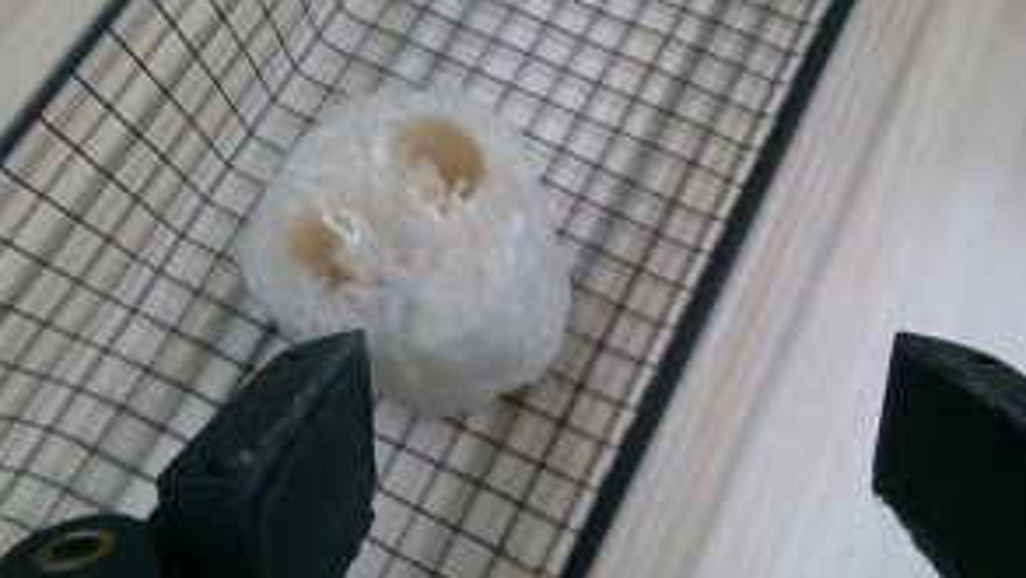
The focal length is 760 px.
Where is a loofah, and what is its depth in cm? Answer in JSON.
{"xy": [404, 250], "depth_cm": 14.5}
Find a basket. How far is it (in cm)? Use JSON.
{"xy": [47, 352], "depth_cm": 22.3}
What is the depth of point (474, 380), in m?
0.158
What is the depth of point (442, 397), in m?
0.161
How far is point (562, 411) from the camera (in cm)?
22.1
